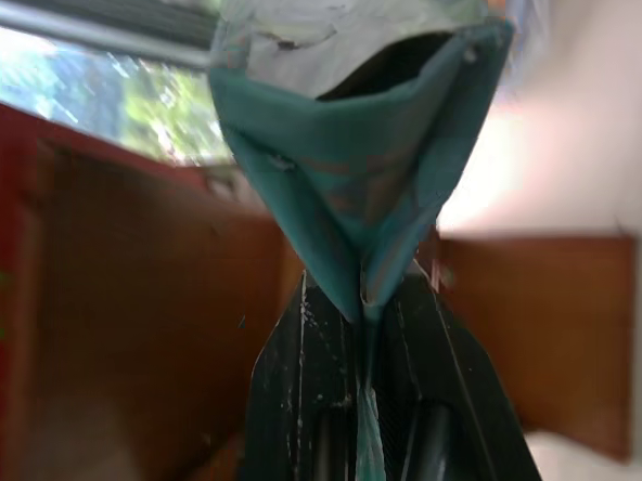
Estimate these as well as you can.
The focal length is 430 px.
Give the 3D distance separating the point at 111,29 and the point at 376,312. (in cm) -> about 98 cm
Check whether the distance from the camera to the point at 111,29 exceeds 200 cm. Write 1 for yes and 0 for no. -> 0
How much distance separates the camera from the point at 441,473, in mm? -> about 62 mm
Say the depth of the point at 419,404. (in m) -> about 0.06 m
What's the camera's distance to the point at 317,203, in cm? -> about 7 cm
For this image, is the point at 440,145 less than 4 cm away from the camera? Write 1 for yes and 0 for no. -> 0
